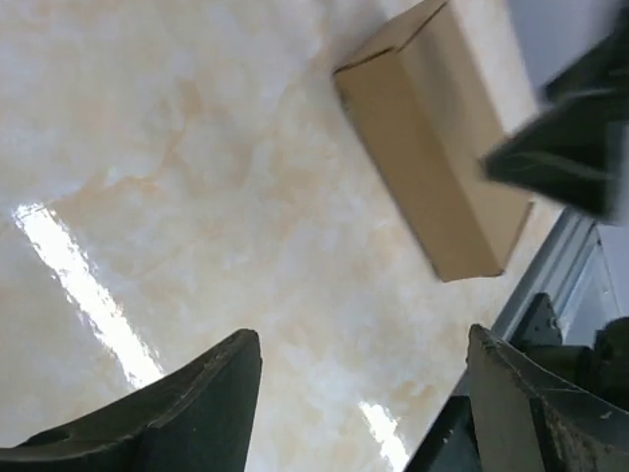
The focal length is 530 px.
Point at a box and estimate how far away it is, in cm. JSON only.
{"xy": [419, 105], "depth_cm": 32.8}
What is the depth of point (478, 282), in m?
0.47
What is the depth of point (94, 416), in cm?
8.6
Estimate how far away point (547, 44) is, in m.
0.60
